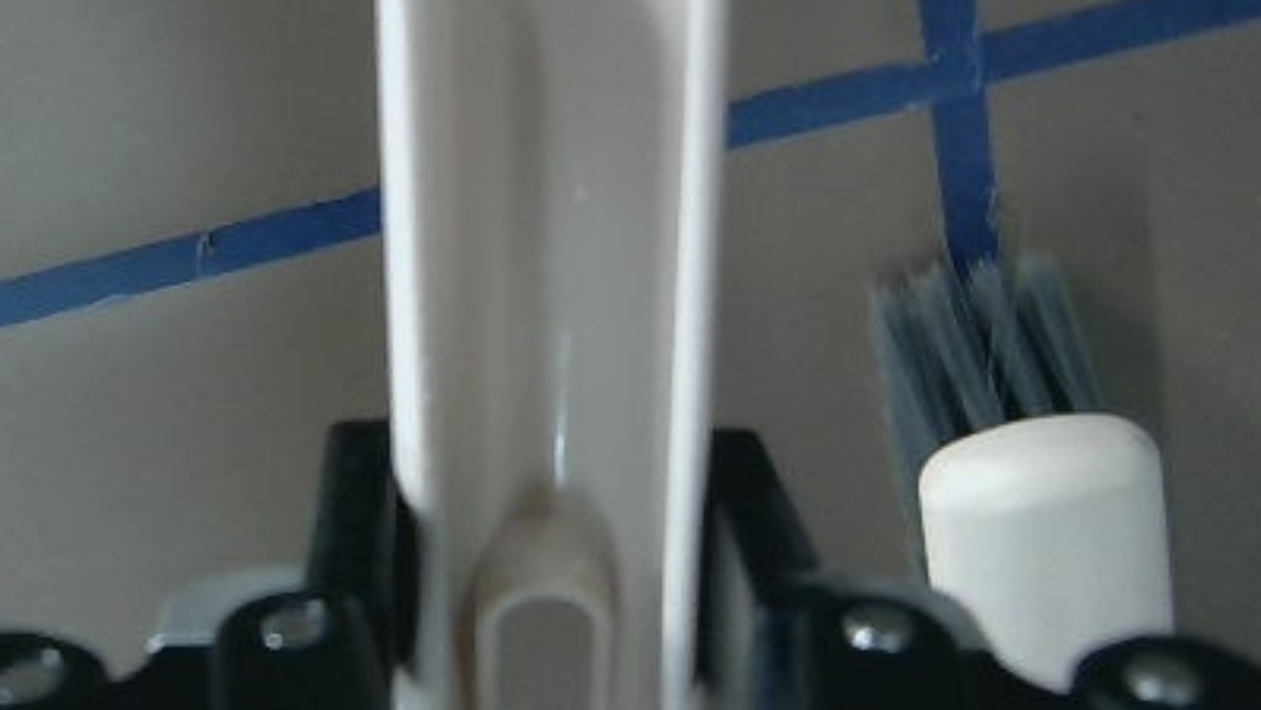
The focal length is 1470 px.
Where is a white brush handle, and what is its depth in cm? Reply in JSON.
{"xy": [1047, 543], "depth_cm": 23.7}
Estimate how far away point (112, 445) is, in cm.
28.1
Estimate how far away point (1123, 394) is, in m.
0.28
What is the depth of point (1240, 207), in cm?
26.5
